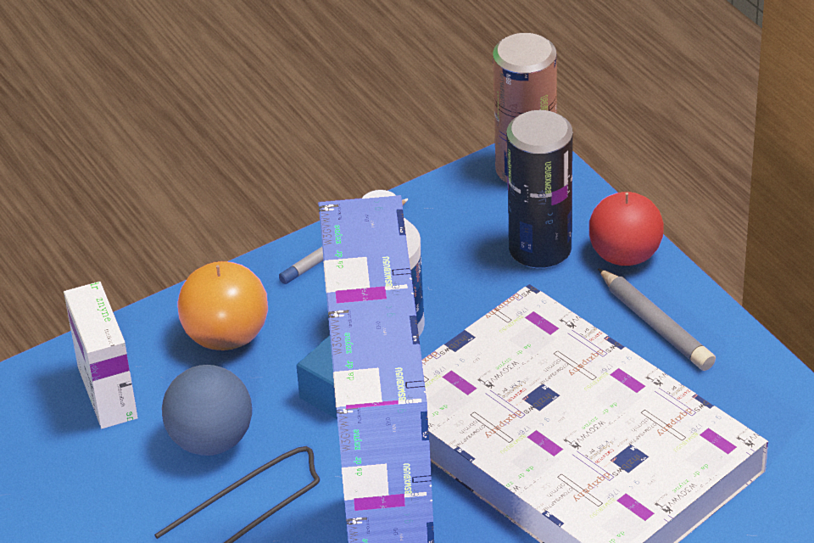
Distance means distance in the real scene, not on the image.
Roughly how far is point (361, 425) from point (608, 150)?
1.824 metres

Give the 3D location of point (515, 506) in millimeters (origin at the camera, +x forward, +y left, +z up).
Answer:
(1814, -81, -176)

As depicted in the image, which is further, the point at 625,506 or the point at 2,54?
the point at 2,54

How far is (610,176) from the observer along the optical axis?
3255 mm

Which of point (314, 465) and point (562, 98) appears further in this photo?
point (562, 98)

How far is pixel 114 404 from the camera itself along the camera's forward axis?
6.238 feet

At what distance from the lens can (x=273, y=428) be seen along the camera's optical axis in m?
1.907

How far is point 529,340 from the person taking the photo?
191.8 cm

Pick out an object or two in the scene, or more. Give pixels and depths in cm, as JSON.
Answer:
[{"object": "marker", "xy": [659, 321], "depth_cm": 195.7}, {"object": "ball", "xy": [207, 410], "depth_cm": 184.1}]

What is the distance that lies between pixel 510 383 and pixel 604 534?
0.550ft

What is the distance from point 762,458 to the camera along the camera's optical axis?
1843 millimetres

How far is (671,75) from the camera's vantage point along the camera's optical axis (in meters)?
3.408

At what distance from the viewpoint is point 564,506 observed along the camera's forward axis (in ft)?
5.872

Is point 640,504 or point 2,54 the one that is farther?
point 2,54

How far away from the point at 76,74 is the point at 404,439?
2.034 meters

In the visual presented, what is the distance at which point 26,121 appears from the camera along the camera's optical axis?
3.393m

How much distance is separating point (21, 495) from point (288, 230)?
53.70 inches

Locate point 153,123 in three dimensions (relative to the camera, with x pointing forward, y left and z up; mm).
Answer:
(3379, 352, 206)
